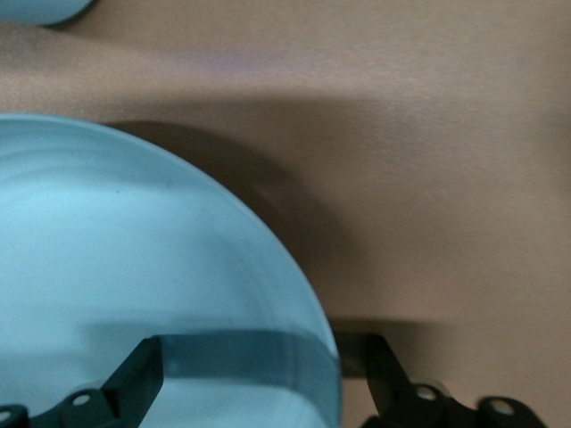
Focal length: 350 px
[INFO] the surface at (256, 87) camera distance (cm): 11.9
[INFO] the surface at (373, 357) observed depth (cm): 13.3
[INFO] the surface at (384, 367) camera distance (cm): 12.1
